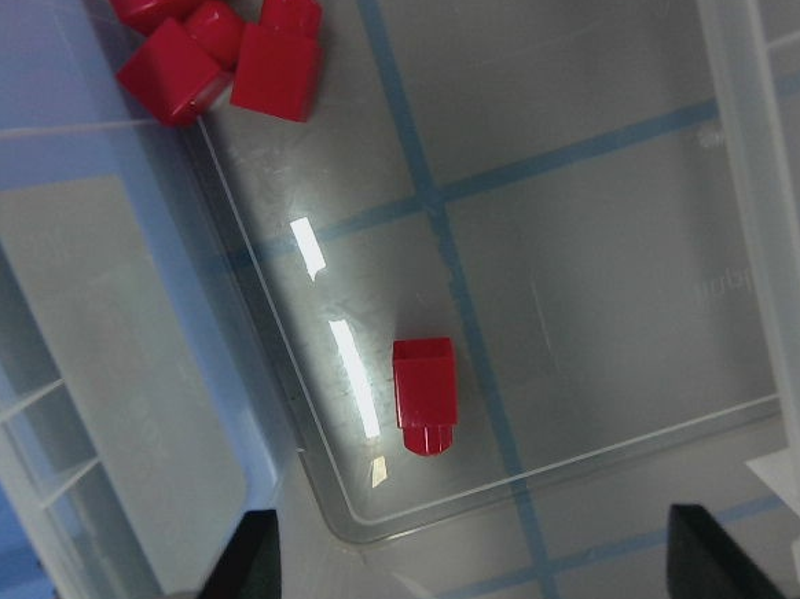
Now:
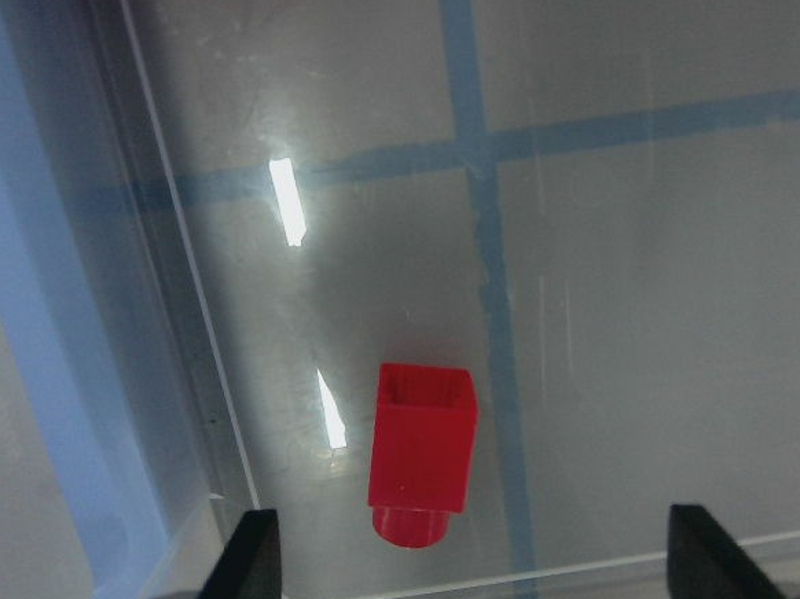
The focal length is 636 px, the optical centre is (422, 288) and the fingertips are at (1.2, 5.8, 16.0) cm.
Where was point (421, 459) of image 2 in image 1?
[426, 391]
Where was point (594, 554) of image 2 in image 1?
[561, 455]
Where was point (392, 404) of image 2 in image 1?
[403, 359]
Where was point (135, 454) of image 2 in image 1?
[251, 419]
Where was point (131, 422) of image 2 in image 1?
[247, 397]
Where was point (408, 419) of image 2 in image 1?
[415, 367]
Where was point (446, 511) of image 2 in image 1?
[448, 424]
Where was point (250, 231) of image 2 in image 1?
[301, 270]
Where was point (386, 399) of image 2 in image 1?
[399, 358]
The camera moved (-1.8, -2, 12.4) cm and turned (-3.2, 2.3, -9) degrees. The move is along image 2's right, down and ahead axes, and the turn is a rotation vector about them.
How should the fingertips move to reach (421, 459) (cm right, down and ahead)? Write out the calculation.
Match in image 1: (426, 391)
Lens distortion: small
Corrected for the turn = (426, 391) rotated by (3.2, -2.3, 9) degrees = (387, 352)
Shift in y = 352 - 459 = -107 px
Pixels from centre = 352 - 288 = 64 px
Depth = (focal length * move down - pixels from centre * move ahead) / shift = (636 * (-2) - 64 * 12.4) / (-107) = (-1272 - 793.6) / (-107) = -2065.6 / (-107) = 19.3 cm
Right of the camera = (x - centre x) * depth / focal length = (421 - 422) * 19.3 / 636 = 0.0 cm
Down from the camera = (y - centre y) * depth / focal length = (459 - 288) * 19.3 / 636 = 5.2 cm
From the fingertips = (right, down, depth) - fingertips = (0.0, 5.2, 19.3) - (1.2, 5.8, 16.0) = (-1.2, -0.6, 3.3) cm
Is that point where the fingertips would close? no
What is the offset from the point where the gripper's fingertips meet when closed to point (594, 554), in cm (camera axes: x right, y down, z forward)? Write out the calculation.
Match in image 1: (561, 455)
Lens distortion: small
Corrected for the turn = (561, 455) rotated by (3.2, -2.3, 9) degrees = (508, 434)
Shift in y = 434 - 554 = -120 px
Pixels from centre = 434 - 288 = 146 px
Depth = (focal length * move down - pixels from centre * move ahead) / shift = (636 * (-2) - 146 * 12.4) / (-120) = (-1272 - 1810.4) / (-120) = -3082.4 / (-120) = 25.7 cm
Right of the camera = (x - centre x) * depth / focal length = (594 - 422) * 25.7 / 636 = 7.0 cm
Down from the camera = (y - centre y) * depth / focal length = (554 - 288) * 25.7 / 636 = 10.7 cm
From the fingertips = (right, down, depth) - fingertips = (7.0, 10.7, 25.7) - (1.2, 5.8, 16.0) = (5.8, 4.9, 9.7) cm
Is that point where the fingertips would close? no
